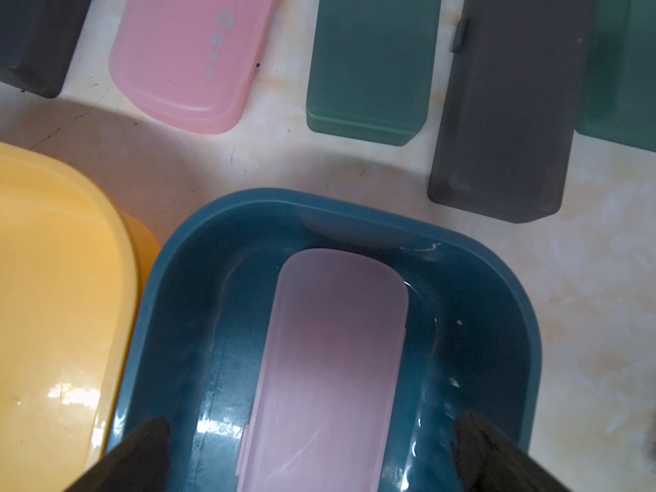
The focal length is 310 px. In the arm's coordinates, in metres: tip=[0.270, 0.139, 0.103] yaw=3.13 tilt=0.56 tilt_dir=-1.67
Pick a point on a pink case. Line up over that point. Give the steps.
Pink case: at (332, 358)
Where the gripper would land: (309, 381)
Error right in the picture ≈ 0.013 m
Error up in the picture ≈ 0.011 m
Picture right, in the arm's axes = (cos(yaw), sin(yaw)) = (cos(3.13), sin(3.13)) = (-1.000, 0.012)
Picture up, in the arm's axes = (-sin(yaw), cos(yaw)) = (-0.012, -1.000)
Move = error right * picture right + error up * picture up = 0.013 * (-1.000, 0.012) + 0.011 * (-0.012, -1.000) = (-0.013, -0.011) m
Target = tip + move = (0.270, 0.139) + (-0.013, -0.011) = (0.257, 0.128) m
Distance to move = sqrt((-0.013)^2 + (-0.011)^2) = 0.017 m
Lined up already (within 0.02 m)? 0.017 < 0.02, so yes
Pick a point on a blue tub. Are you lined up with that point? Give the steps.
Blue tub: at (498, 292)
Where the gripper would land: (309, 381)
Error right in the picture ≈ 0.083 m
Error up in the picture ≈ 0.046 m
Picture right, in the arm's axes = (cos(yaw), sin(yaw)) = (cos(3.13), sin(3.13)) = (-1.000, 0.012)
Picture up, in the arm's axes = (-sin(yaw), cos(yaw)) = (-0.012, -1.000)
Move = error right * picture right + error up * picture up = 0.083 * (-1.000, 0.012) + 0.046 * (-0.012, -1.000) = (-0.084, -0.045) m
Target = tip + move = (0.270, 0.139) + (-0.084, -0.045) = (0.186, 0.094) m
Distance to move = sqrt((-0.084)^2 + (-0.045)^2) = 0.095 m
Lined up (within 0.02 m)? 0.095 >= 0.02, so no
